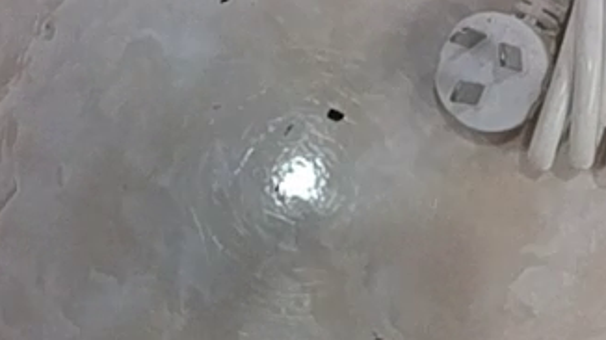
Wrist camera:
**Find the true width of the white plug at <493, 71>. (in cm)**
3.1 cm

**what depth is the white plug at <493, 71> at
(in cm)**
18.0 cm

